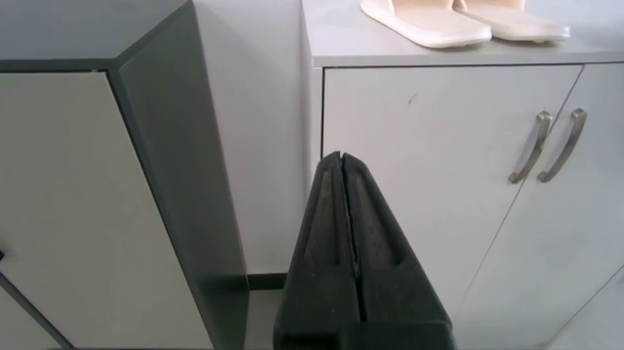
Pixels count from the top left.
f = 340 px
The spot at pixel (614, 242) from the dark cabinet near (90, 194), distance in inches? A rough figure will do.
Answer:
26
What's the depth of the dark cabinet near (90, 194) in this frame in inches? A rough figure will do.
Answer:
14
How far back from the lens is the spot at pixel (115, 343) in inches? A rough figure will do.
Answer:
21
